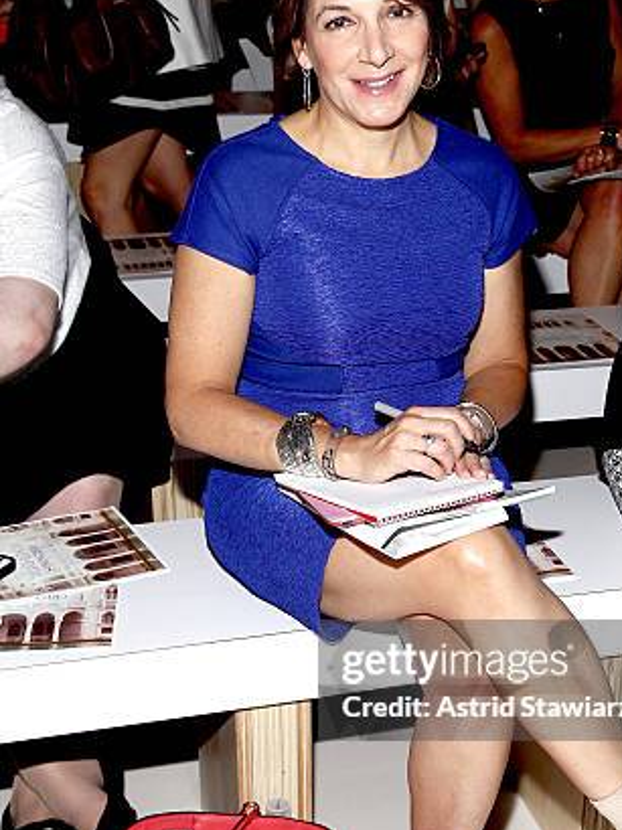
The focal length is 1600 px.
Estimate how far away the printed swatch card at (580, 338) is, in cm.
323.2
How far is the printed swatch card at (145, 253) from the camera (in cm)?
358.7
